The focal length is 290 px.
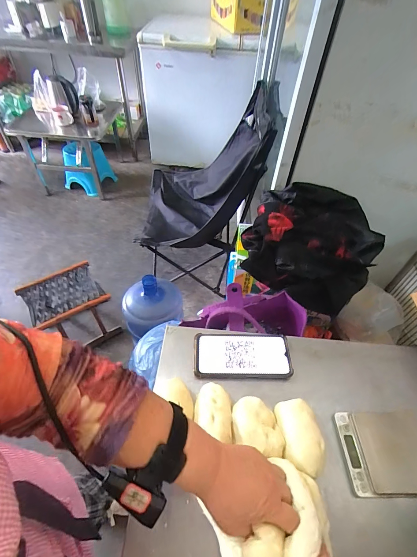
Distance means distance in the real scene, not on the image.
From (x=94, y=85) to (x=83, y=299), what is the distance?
1546mm

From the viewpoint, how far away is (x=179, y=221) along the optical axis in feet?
4.916

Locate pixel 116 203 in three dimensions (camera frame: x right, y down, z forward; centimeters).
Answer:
(-67.9, -55.5, 210.8)

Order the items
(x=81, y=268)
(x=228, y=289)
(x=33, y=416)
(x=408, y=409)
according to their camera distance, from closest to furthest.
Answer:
(x=33, y=416) → (x=408, y=409) → (x=228, y=289) → (x=81, y=268)

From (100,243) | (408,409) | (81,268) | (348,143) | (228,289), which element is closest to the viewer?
(408,409)

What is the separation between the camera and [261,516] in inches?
11.95

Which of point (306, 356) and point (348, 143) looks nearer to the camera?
point (306, 356)

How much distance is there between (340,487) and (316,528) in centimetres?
11.1

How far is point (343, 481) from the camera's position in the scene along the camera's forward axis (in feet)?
1.310

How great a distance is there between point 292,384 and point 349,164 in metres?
0.649

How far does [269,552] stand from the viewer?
28.9cm

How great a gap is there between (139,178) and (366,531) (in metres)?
2.373

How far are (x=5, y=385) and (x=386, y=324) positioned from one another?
907 millimetres

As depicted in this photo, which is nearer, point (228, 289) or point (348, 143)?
point (228, 289)

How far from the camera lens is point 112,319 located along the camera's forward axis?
1.424 metres

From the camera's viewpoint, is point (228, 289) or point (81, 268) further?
point (81, 268)

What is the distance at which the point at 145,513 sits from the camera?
0.298 m

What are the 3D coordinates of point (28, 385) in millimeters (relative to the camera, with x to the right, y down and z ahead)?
(-156, 92, 246)

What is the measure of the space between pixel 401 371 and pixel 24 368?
0.557m

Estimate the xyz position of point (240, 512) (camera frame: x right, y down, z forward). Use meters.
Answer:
(0.034, 0.246, 0.300)

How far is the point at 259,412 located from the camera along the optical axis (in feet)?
1.353

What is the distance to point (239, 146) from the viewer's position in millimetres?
1345

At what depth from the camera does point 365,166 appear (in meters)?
0.808
